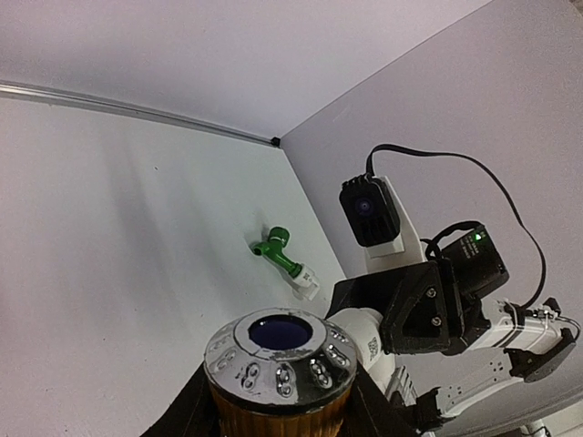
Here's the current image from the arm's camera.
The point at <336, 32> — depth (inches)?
21.5 in
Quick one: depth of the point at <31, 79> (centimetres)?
31.2 cm
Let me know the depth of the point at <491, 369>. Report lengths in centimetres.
43.1 cm
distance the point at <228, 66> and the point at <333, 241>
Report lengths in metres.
0.518 m
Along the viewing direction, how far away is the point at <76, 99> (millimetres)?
375 mm
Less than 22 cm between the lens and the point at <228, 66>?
no
